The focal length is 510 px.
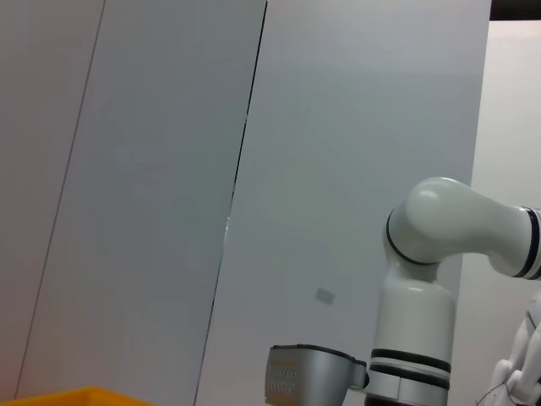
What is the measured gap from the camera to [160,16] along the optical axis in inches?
26.86

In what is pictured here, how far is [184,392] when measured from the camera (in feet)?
2.778

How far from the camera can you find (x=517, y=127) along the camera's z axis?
256.8cm

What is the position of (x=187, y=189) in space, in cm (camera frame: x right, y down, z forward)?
(-11.8, -2.4, 78.3)

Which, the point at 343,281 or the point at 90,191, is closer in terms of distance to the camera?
the point at 90,191

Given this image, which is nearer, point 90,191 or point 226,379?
point 90,191

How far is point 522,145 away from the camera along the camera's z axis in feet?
8.340

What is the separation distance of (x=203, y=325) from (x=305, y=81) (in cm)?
46.2

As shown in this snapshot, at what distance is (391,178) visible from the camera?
847 mm

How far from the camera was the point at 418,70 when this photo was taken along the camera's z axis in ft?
2.838

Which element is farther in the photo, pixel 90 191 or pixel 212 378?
pixel 212 378

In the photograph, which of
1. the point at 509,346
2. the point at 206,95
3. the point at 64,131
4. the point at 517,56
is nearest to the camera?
the point at 64,131

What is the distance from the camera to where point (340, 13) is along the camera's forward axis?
0.924 metres

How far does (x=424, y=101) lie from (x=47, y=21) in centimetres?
58.4

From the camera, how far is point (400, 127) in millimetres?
857

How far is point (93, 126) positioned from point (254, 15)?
1.521 feet

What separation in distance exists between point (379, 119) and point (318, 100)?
0.374 ft

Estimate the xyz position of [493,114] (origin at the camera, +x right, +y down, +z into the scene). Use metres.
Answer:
(1.149, -0.459, 2.617)

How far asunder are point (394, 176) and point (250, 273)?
292mm

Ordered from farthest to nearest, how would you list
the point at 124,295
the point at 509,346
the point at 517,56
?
the point at 517,56
the point at 509,346
the point at 124,295

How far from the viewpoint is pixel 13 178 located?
499 mm

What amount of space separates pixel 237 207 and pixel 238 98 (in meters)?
0.193

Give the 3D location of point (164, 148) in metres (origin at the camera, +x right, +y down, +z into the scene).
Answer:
(-0.140, -0.080, 0.719)
